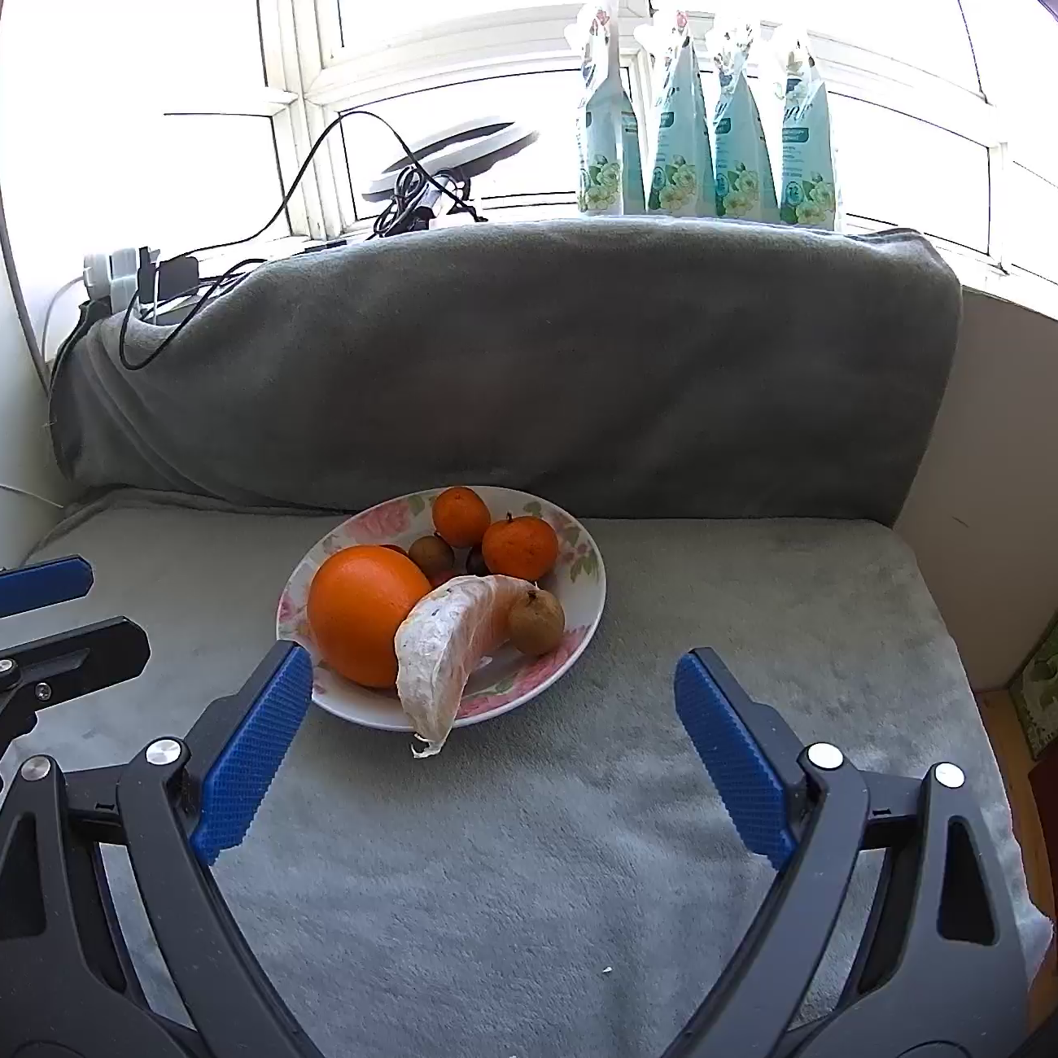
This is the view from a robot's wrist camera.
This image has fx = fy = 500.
Prompt: How wide is the small brown fruit at (x=538, y=615) where the fingers would close on it?
Response: ~2.7 centimeters

Prompt: Guess how far the peeled pale citrus segment at (x=456, y=622) is from the lens.
Response: ~19.5 centimeters

